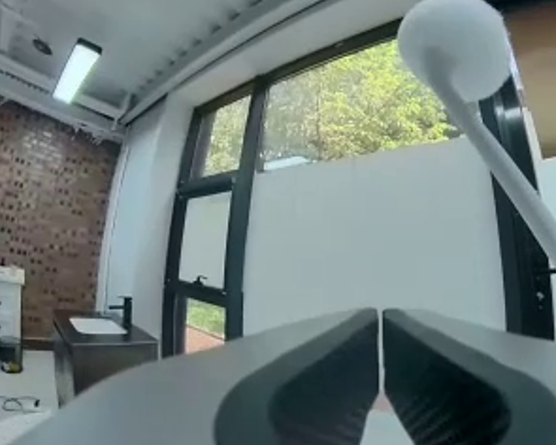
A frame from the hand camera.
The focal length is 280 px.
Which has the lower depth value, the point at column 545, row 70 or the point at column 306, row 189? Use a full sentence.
Of the point at column 306, row 189 and the point at column 545, row 70, the one nearer the lens is the point at column 545, row 70.
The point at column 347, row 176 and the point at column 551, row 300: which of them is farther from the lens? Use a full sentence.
Of the pair the point at column 347, row 176 and the point at column 551, row 300, the one farther out is the point at column 347, row 176.
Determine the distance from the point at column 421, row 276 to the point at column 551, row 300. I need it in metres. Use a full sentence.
The Euclidean distance from the point at column 421, row 276 to the point at column 551, row 300 measures 0.7 metres.
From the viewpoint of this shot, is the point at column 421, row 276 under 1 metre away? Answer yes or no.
No.
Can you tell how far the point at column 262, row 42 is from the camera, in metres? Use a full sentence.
In this image, the depth of the point at column 262, row 42 is roughly 2.3 metres.
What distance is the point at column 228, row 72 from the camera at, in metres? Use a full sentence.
The estimated depth of the point at column 228, row 72 from the camera is 2.7 metres.
